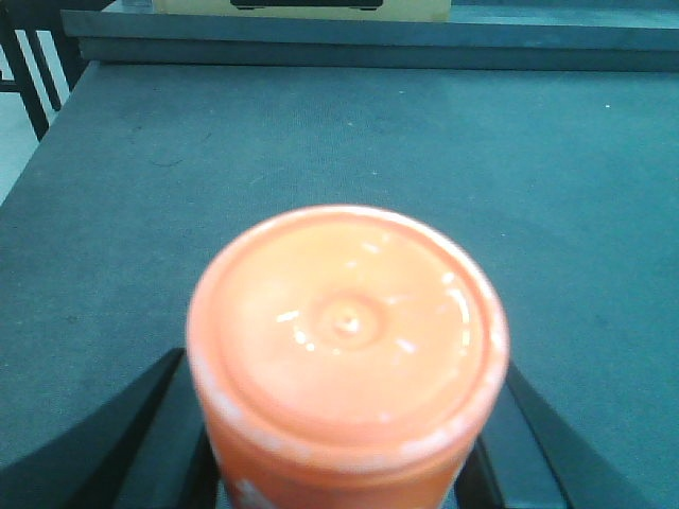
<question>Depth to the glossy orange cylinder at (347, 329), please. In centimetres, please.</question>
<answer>Roughly 8.5 centimetres from the viewpoint.</answer>
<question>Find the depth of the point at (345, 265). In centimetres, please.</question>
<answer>9.4 centimetres from the camera.</answer>
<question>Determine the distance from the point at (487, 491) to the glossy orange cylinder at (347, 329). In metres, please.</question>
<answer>~0.031 metres</answer>
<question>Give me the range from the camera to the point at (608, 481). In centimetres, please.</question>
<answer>Its depth is about 7.4 centimetres.</answer>
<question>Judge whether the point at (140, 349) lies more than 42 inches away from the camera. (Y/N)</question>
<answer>N</answer>
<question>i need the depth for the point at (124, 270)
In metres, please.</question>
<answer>It's about 0.509 metres away.</answer>
